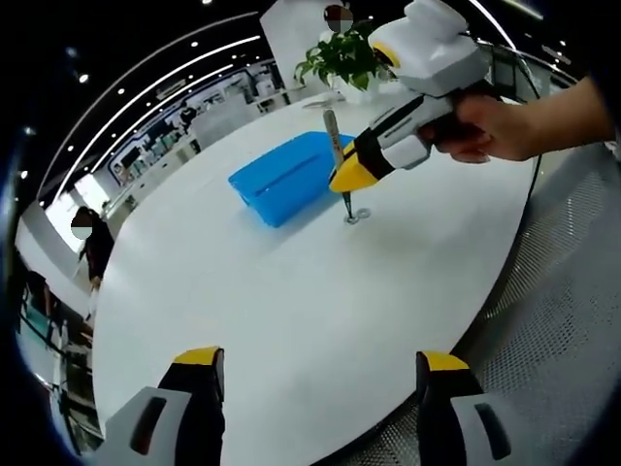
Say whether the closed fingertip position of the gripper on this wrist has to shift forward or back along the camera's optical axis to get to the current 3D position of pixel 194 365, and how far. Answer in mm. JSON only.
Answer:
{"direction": "back", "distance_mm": 42}

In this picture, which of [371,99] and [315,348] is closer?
[315,348]

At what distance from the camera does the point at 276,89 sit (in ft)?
8.280

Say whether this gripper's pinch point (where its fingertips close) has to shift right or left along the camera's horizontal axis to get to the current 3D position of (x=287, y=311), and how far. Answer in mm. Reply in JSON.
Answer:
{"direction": "left", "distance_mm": 35}

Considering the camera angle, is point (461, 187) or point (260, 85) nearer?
point (461, 187)

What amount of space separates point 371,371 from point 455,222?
0.563 feet

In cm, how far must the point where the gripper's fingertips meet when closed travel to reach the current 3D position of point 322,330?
4.5

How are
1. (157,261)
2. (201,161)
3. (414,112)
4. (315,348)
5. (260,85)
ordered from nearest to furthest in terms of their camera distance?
1. (414,112)
2. (315,348)
3. (157,261)
4. (201,161)
5. (260,85)

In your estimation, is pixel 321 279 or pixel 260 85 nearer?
pixel 321 279

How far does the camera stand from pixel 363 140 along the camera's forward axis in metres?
0.162

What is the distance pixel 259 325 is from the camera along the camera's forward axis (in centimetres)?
17.7

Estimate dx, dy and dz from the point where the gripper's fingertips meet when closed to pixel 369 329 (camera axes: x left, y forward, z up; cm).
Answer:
(-3.4, 3.5, -0.3)

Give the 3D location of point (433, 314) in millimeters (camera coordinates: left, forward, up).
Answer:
(-89, 141, -50)

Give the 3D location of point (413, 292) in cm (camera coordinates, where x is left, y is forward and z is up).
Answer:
(-7.7, 15.8, -3.5)

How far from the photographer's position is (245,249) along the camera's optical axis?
24.6 cm

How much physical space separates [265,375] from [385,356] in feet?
0.327

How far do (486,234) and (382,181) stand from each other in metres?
0.153

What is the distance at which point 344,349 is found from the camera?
14.6cm

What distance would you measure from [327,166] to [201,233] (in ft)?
0.774

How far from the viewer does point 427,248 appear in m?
0.179

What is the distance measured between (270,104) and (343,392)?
14.100 ft

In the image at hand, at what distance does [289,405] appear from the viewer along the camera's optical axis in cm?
12.6

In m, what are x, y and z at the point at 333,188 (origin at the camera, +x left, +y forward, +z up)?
(-0.011, 0.186, 0.059)

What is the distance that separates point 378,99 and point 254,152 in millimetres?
519

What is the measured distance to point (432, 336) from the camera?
131 mm

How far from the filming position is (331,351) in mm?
147

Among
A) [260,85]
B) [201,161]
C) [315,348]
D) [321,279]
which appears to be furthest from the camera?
[260,85]
